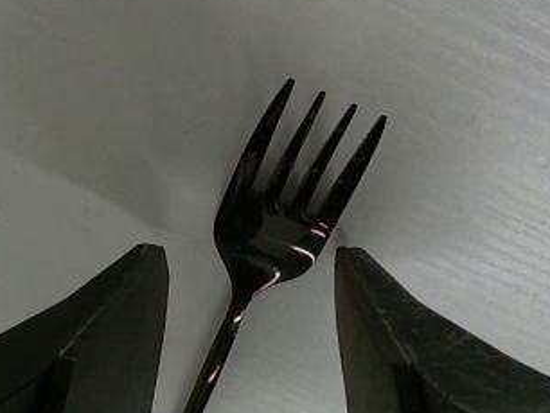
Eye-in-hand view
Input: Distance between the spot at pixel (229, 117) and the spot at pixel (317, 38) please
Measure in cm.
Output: 2.4
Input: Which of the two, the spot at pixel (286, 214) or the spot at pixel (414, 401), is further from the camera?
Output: spot at pixel (286, 214)
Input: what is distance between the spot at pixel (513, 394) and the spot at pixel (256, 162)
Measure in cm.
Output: 8.0
